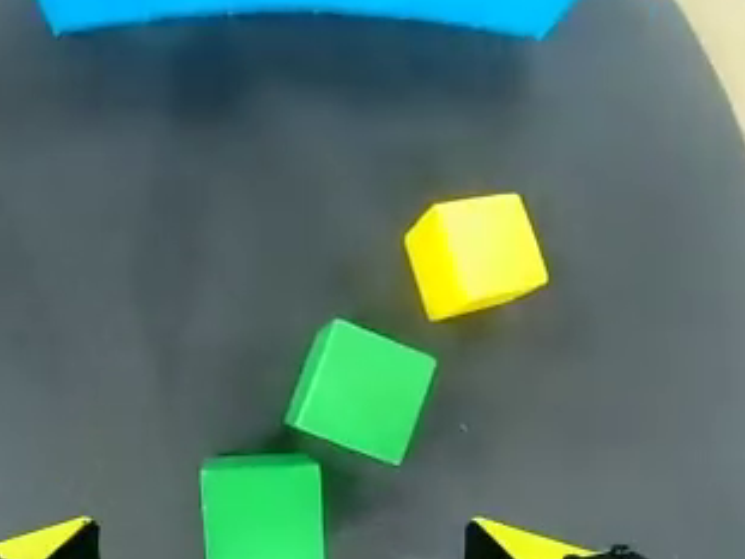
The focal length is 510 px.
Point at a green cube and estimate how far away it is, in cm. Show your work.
Position in the image: (362, 389)
Edges: (341, 446), (382, 336)
Size in the image = √((382 - 341)² + (446 - 336)²) = 117 px
True size ≈ 2.9 cm
Depth = focal length · true size / size in the image = 510 · 2.9 / 117 = 12.6 cm
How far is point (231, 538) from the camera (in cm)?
11.5
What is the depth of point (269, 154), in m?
0.158
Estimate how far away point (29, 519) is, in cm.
13.8
